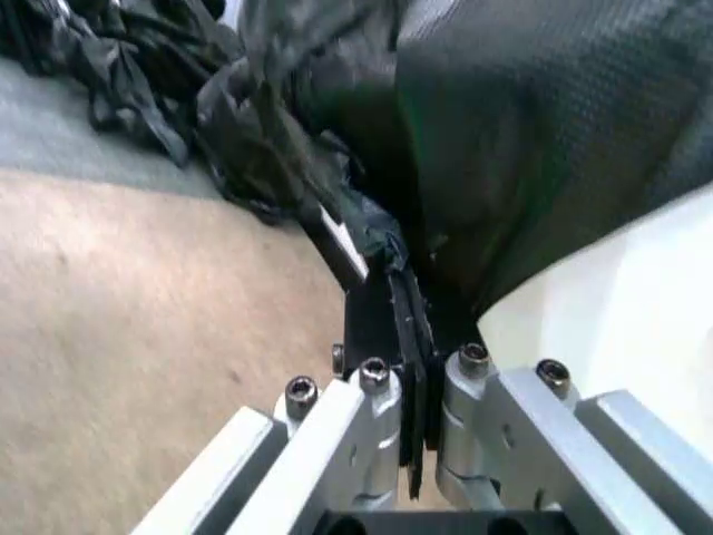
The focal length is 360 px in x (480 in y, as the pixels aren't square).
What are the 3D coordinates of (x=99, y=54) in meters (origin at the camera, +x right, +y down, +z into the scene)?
(-0.507, -0.325, 0.715)

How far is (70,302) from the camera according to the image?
0.443 metres

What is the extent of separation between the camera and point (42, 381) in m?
0.366

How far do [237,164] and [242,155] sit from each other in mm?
18

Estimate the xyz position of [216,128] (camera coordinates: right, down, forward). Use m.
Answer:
(-0.282, -0.220, 0.745)

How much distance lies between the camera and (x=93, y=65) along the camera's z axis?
0.713 metres

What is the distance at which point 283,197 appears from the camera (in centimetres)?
80.4

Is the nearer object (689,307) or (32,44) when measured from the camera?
(689,307)

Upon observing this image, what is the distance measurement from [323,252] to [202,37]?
459mm

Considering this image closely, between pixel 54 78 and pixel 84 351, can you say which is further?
pixel 54 78

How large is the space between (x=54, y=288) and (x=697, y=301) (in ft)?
2.446

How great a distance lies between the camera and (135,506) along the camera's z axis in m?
0.331

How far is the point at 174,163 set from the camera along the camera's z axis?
2.564 ft

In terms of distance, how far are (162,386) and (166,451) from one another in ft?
0.231

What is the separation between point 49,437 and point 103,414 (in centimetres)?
4.5

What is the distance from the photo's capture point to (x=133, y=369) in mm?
425

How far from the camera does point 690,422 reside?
0.385 metres

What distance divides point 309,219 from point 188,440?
1.701 ft

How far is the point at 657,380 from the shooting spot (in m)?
0.404

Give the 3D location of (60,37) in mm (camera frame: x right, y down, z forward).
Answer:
(-587, -350, 717)

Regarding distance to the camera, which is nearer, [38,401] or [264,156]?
[38,401]
